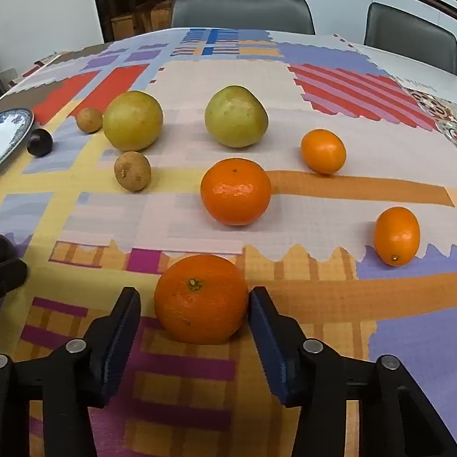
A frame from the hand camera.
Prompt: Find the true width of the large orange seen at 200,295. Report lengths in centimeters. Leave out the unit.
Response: 3.9

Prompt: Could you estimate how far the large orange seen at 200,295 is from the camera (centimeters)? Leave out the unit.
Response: 10.4

